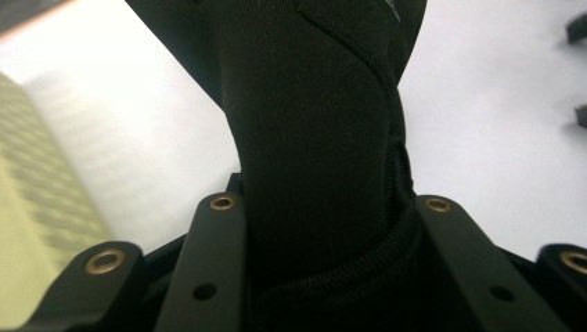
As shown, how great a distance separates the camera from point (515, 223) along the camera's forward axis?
0.202m

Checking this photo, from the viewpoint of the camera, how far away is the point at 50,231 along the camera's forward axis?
146 mm

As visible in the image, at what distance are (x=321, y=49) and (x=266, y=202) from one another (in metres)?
0.038

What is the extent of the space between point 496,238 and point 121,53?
337 mm

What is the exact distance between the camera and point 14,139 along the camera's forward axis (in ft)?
0.605

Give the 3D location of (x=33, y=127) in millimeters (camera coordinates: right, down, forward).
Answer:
(-194, -29, 223)

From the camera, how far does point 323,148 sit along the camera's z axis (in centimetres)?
6.9

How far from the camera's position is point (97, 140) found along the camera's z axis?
0.239 meters

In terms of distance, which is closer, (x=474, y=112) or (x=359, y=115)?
(x=359, y=115)

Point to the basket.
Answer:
(26, 228)

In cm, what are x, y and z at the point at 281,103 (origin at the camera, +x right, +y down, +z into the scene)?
(-0.3, -1.4, 6.9)

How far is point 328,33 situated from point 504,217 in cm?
20.1

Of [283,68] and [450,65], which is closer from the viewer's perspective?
[283,68]

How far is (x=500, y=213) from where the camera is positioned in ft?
0.669

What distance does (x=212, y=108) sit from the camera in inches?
9.69

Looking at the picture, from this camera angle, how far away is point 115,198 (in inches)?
8.69

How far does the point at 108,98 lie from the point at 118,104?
1.1 centimetres

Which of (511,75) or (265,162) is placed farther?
(511,75)

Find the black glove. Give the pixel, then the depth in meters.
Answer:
(312,139), 0.068 meters
